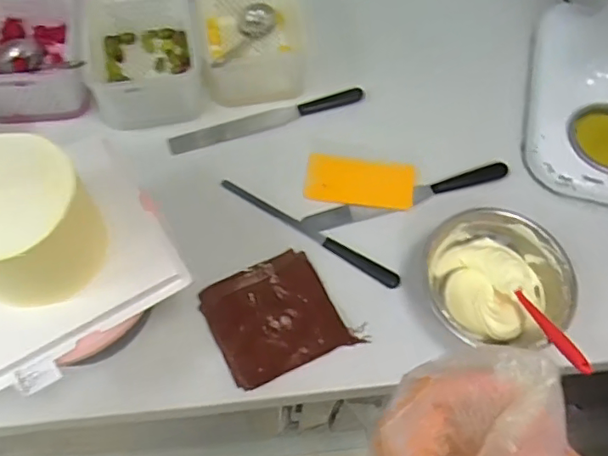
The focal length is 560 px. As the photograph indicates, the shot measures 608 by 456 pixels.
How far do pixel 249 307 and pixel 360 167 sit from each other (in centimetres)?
25.5

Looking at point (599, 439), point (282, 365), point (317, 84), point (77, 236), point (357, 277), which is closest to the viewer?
point (77, 236)

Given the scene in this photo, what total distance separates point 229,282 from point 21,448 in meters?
0.92

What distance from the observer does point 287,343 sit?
0.69m

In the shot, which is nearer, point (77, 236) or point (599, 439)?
point (77, 236)

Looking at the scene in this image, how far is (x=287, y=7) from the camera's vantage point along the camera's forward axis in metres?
0.93

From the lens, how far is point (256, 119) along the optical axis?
0.87 metres

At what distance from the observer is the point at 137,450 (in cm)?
132.8

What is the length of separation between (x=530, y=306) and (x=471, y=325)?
74 mm

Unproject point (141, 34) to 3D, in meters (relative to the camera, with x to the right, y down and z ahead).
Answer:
(-0.259, -0.309, 0.906)

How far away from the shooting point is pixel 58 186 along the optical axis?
51.1 cm

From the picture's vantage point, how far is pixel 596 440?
1322 mm

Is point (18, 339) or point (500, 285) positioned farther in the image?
point (500, 285)

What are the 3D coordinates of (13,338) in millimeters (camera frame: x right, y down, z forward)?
(-292, 111, 569)

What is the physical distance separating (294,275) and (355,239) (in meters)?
0.10

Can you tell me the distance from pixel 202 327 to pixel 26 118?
0.41 meters

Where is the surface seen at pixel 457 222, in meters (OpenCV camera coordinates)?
(0.197, -0.008, 0.717)

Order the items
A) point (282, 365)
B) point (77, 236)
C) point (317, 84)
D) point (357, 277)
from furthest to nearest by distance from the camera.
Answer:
1. point (317, 84)
2. point (357, 277)
3. point (282, 365)
4. point (77, 236)

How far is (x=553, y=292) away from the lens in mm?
706

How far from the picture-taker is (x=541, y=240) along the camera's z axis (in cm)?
71.1

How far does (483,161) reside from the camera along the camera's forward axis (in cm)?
83.8

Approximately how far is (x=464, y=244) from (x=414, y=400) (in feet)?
1.69

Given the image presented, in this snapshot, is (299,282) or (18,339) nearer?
(18,339)
